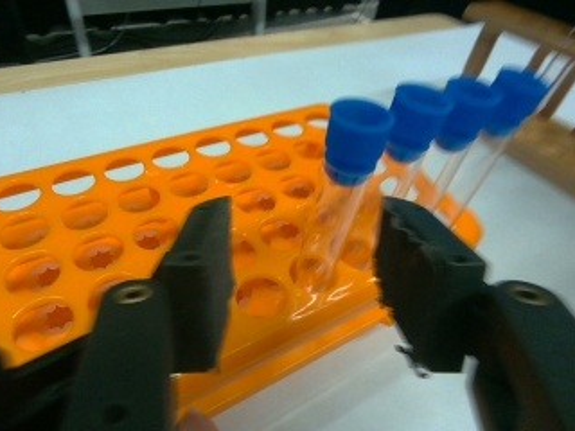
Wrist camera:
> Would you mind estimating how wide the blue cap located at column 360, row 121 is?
1.5 centimeters.
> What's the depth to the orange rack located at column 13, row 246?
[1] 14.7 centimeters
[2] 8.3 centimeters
1
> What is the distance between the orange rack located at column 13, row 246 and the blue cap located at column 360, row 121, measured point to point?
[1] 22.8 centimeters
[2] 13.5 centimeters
2
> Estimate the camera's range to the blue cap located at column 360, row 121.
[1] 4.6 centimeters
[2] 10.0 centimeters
2
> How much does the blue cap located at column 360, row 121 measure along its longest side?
2.2 centimeters.
